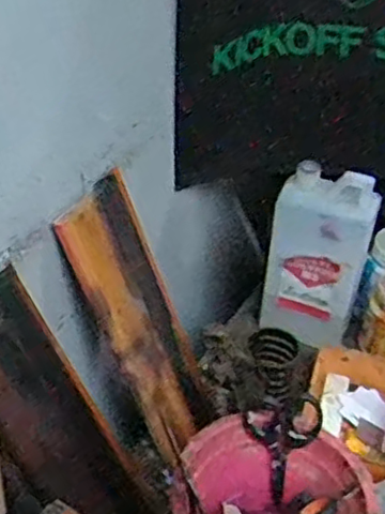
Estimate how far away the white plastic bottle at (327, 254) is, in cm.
76.4
